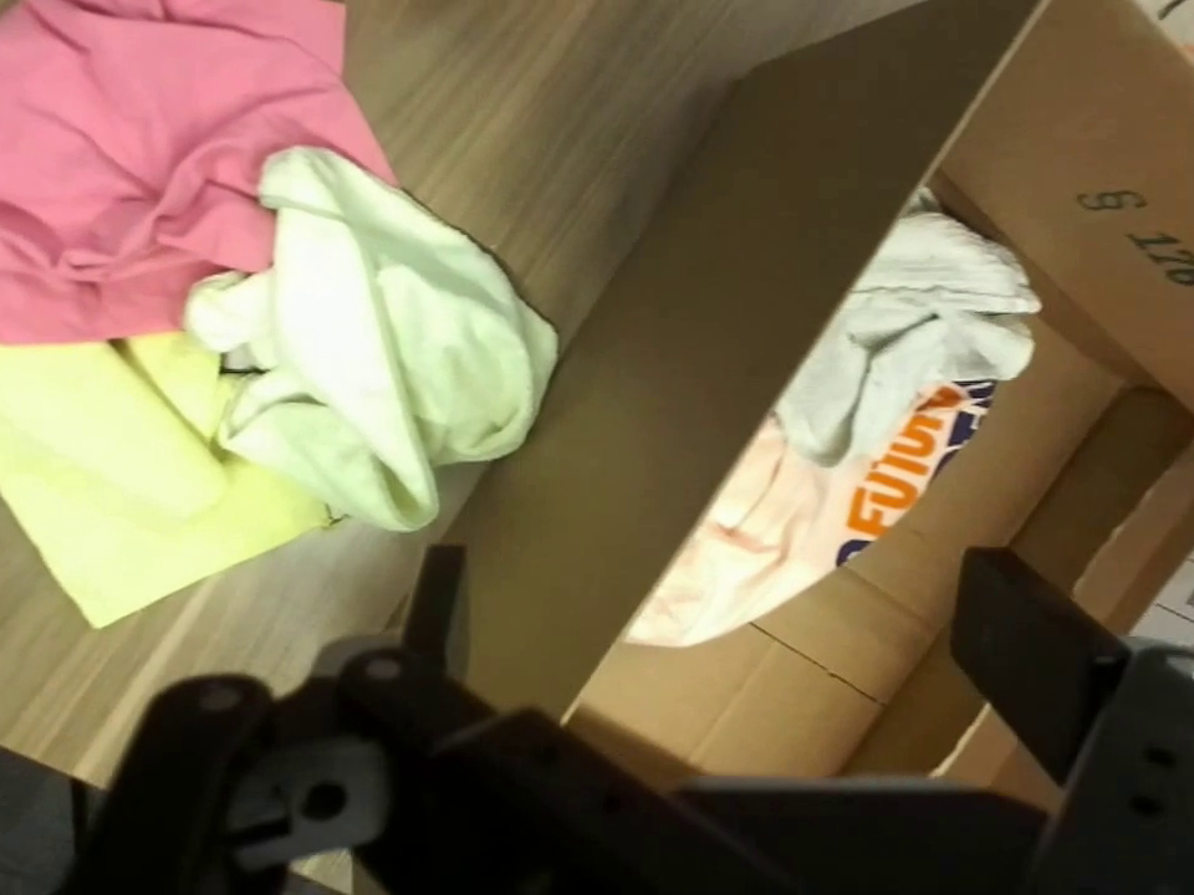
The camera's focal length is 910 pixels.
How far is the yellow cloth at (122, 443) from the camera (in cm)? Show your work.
Real size: about 14.6 cm
Opposite edges: (15, 515), (224, 376)
Apparent size = sqrt((224 - 15)^2 + (515 - 376)^2) = 251 px
Depth = focal length * real size / apparent size = 910 * 14.6 / 251 = 52.9 cm
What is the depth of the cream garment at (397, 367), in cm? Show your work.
Real size: about 18.3 cm
Opposite edges: (234, 273), (522, 439)
Apparent size = sqrt((522 - 234)^2 + (439 - 273)^2) = 332 px
Depth = focal length * real size / apparent size = 910 * 18.3 / 332 = 50.2 cm
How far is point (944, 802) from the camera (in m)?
0.094
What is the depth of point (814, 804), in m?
0.094
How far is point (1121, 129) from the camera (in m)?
0.368
